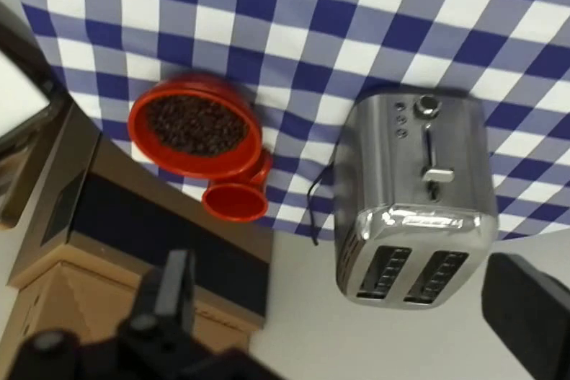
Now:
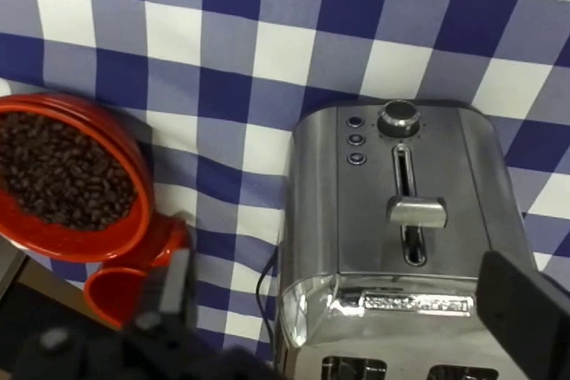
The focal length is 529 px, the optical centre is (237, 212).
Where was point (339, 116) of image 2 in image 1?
[389, 101]
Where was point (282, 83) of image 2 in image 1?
[351, 73]
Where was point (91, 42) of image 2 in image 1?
[227, 42]
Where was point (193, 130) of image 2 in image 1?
[287, 97]
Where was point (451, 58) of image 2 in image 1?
[462, 66]
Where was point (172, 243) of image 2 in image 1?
[265, 167]
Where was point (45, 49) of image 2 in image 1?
[194, 45]
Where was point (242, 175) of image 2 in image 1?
[313, 124]
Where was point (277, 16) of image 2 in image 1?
[358, 37]
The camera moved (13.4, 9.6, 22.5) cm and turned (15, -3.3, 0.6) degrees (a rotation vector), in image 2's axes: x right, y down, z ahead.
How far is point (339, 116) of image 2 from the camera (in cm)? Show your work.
Same point in image 1: (389, 101)
Lens distortion: small
Corrected for the turn = (389, 101) rotated by (-15, 3.3, -0.6) degrees = (419, 239)
Shift in y = 239 − 116 = 123 px
Pixels from centre = 239 − 212 = 27 px
Depth = (focal length × move down − pixels from centre × move ahead) ÷ shift = (529 × 9.6 − 27 × 22.5) ÷ 123 = (5078.4 − 607.5) ÷ 123 = 4470.9 ÷ 123 = 36.3 cm
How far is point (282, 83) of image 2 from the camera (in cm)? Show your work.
Same point in image 1: (351, 73)
Lens distortion: small
Corrected for the turn = (351, 73) rotated by (-15, 3.3, -0.6) degrees = (378, 212)
Shift in y = 212 − 83 = 129 px
Pixels from centre = 212 − 212 = 0 px
Depth = (focal length × move down − pixels from centre × move ahead) ÷ shift = (529 × 9.6 − 0 × 22.5) ÷ 129 = (5078.4 − 0) ÷ 129 = 5078.4 ÷ 129 = 39.4 cm
